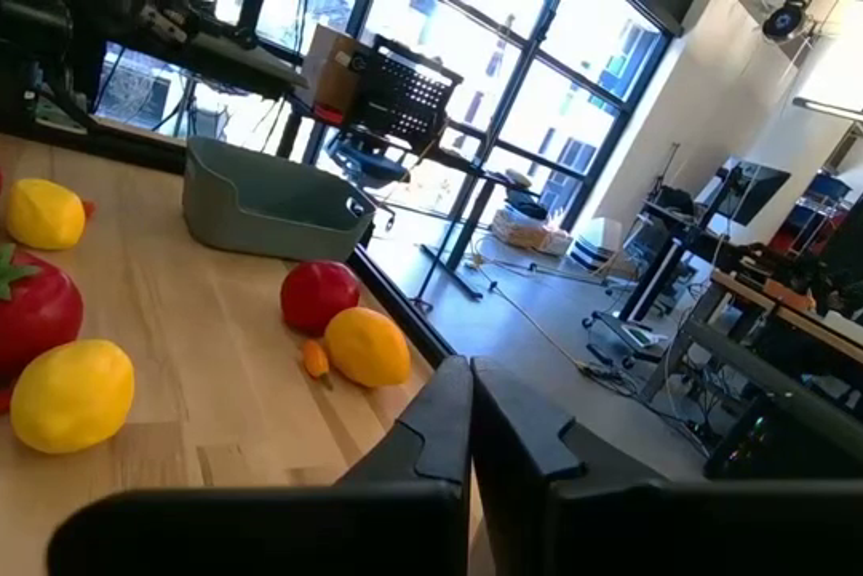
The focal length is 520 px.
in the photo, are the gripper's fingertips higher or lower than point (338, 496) Higher
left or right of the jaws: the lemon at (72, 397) Left
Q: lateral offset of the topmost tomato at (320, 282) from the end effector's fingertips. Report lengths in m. Left 0.104 m
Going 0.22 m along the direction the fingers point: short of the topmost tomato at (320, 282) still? Yes
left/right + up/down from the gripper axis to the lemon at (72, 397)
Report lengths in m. Left 0.178 m; down 0.076 m
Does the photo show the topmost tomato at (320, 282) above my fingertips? Yes
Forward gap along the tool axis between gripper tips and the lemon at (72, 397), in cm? 11.2 cm
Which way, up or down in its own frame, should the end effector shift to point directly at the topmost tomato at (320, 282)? Down
